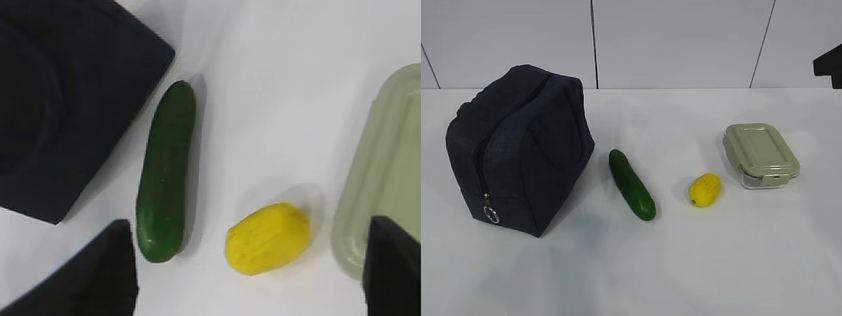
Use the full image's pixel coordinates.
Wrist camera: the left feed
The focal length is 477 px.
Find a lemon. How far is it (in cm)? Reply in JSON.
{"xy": [267, 238], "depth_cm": 34.4}
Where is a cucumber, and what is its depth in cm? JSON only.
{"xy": [167, 173], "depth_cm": 43.2}
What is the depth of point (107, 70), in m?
0.480
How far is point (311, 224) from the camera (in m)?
0.371
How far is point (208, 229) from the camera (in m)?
0.423
